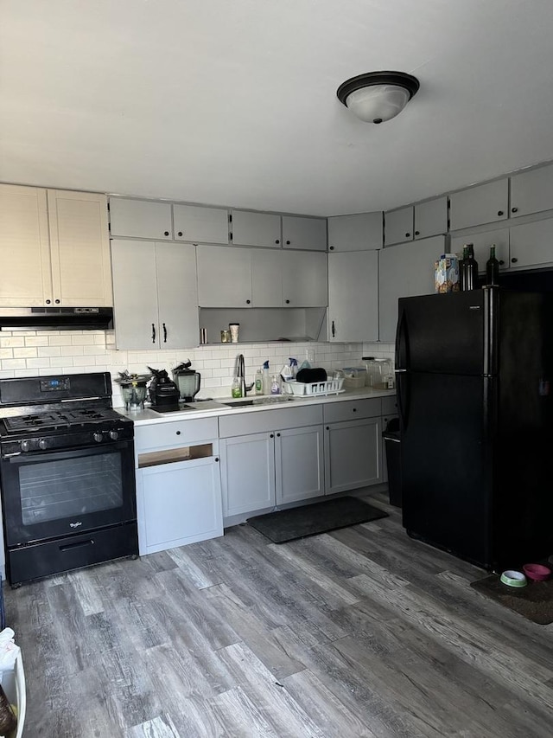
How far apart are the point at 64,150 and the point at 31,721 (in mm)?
2637

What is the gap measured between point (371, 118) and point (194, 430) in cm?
226

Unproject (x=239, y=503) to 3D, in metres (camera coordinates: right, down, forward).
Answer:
(-0.27, 1.00, 3.81)

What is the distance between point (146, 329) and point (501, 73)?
8.83 feet

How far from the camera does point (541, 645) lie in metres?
2.34

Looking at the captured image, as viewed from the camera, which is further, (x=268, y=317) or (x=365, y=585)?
(x=268, y=317)

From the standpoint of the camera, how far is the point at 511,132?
2.69 metres

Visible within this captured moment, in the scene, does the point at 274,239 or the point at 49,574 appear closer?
the point at 49,574

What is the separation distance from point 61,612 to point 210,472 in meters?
1.25

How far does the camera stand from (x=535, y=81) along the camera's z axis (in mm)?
2135

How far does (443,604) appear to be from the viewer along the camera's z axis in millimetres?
2715

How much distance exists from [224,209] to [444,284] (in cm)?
179

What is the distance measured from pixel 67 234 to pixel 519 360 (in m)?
2.97

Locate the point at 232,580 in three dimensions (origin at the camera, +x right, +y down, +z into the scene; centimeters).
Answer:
(-26, 125, 306)

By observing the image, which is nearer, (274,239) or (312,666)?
(312,666)

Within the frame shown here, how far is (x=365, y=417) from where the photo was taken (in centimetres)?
436

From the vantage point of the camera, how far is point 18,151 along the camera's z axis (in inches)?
108

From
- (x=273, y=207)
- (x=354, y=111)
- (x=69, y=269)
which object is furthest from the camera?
(x=273, y=207)

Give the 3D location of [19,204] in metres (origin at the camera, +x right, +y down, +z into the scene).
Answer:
(-1.64, -1.05, 3.28)

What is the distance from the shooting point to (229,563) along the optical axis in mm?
3273

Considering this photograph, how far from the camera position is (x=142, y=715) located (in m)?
1.99

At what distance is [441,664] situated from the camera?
7.35ft

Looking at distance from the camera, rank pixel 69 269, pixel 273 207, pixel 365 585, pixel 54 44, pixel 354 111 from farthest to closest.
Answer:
pixel 273 207, pixel 69 269, pixel 365 585, pixel 354 111, pixel 54 44
